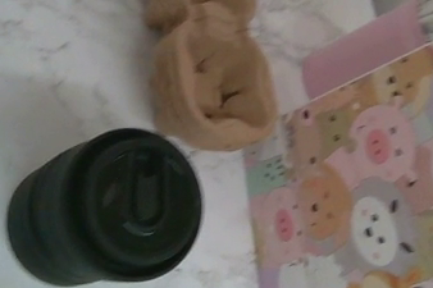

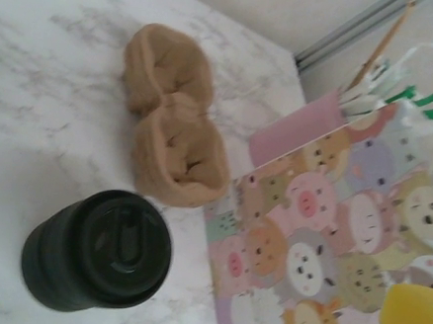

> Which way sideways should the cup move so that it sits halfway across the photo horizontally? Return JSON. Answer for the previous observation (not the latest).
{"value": "right"}
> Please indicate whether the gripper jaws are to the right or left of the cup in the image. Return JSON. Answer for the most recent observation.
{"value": "right"}
